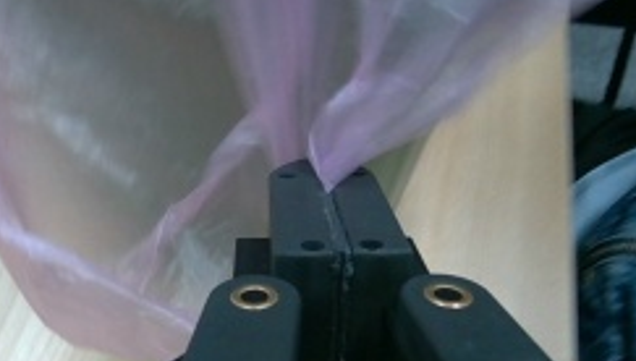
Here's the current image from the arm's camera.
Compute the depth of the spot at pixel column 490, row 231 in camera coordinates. Maybe 26.1 centimeters.
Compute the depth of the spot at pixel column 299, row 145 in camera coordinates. Maybe 15.7 centimeters.
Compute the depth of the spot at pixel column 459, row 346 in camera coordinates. Maybe 6.6 centimeters.
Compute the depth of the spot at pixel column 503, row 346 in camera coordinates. Maybe 6.6 centimeters.
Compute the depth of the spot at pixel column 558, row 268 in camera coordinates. Maybe 24.9 centimeters.
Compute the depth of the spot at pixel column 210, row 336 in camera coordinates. Maybe 6.7 centimeters.
